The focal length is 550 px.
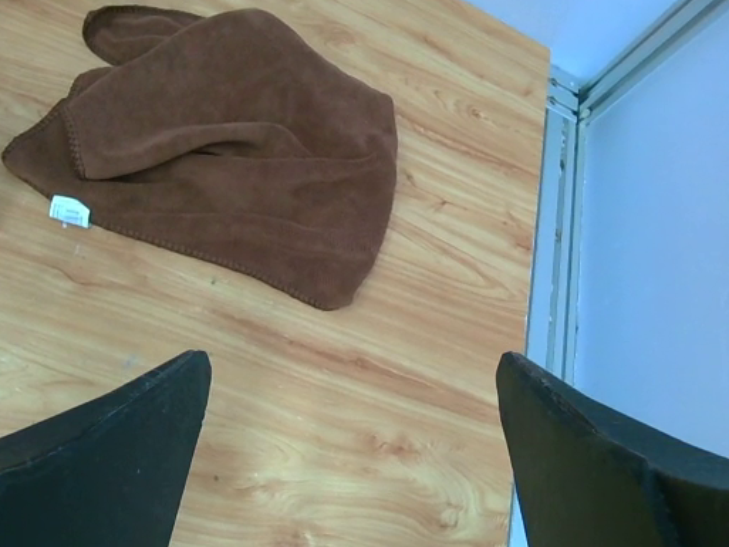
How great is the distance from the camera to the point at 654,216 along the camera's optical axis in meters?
0.531

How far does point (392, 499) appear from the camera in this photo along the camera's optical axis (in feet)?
1.291

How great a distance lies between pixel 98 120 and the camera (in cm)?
37.8

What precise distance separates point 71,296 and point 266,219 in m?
0.142

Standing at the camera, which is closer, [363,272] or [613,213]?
[363,272]

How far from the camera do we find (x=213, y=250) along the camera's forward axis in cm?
40.6

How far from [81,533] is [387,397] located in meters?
0.345

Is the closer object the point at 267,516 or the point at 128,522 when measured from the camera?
the point at 128,522

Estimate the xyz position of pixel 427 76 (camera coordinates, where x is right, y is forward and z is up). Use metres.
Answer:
(0.064, 0.564, 0.200)

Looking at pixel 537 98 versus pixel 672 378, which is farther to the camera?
pixel 537 98

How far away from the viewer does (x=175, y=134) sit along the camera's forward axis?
0.399 m

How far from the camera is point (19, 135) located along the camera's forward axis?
37.7cm

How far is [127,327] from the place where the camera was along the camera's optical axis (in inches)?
14.51

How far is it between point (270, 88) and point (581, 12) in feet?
1.291

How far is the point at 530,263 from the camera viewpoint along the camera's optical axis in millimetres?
527

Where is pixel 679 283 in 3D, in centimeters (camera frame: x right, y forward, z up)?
(27.5, 47.2, -0.9)

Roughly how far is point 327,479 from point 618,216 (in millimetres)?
411

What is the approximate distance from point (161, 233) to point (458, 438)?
272mm

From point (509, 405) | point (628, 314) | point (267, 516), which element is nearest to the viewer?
point (509, 405)

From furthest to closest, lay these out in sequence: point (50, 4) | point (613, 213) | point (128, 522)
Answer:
point (613, 213), point (50, 4), point (128, 522)

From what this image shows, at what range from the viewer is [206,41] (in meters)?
0.434

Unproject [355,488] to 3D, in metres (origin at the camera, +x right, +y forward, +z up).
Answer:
(-0.006, 0.387, -0.152)

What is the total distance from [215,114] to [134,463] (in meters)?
0.367
